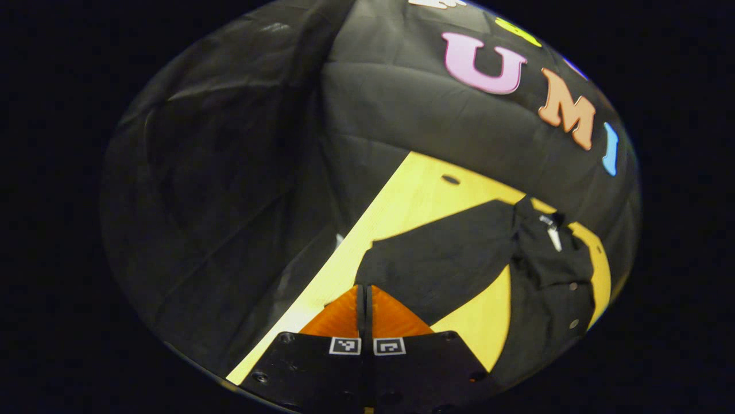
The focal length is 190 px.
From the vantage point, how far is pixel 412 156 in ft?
1.796

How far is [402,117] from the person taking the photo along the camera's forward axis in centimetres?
54.6

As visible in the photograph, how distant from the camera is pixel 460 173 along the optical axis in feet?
1.614

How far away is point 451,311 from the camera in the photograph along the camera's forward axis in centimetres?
15.8

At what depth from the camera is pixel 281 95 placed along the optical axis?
34.8cm

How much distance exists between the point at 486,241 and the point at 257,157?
1.737 ft

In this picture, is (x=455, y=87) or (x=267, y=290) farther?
(x=267, y=290)

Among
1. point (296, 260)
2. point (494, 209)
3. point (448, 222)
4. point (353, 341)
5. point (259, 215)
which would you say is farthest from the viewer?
point (296, 260)

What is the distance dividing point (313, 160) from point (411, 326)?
0.735 m

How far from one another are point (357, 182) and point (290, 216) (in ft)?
1.108

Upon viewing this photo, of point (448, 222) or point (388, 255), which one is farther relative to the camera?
point (448, 222)

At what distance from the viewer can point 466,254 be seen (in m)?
0.230

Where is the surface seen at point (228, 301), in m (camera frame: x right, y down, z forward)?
(-0.410, 0.308, 0.347)

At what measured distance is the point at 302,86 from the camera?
41.2cm

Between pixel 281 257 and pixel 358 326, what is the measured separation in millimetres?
614

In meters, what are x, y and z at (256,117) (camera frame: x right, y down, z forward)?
(-0.258, -0.242, 0.311)

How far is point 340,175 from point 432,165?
43.8 cm

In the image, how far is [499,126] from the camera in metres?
0.423

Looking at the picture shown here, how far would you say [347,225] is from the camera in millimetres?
1015

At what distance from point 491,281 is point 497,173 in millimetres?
516

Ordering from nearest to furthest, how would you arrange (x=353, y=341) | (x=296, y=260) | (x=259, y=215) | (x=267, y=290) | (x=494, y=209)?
(x=353, y=341) < (x=494, y=209) < (x=259, y=215) < (x=267, y=290) < (x=296, y=260)

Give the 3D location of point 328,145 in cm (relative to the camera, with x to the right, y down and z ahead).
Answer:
(-16.7, -31.2, 72.5)

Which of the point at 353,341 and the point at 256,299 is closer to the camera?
the point at 353,341
